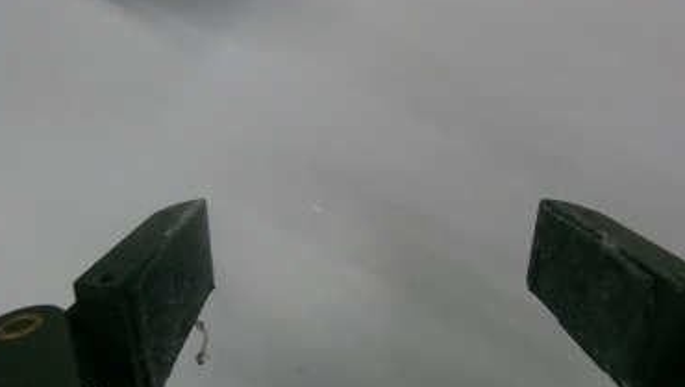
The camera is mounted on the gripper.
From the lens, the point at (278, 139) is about 16 cm away.
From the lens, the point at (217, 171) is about 16 cm away.
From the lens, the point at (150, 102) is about 17 cm away.
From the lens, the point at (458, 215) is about 15 cm away.
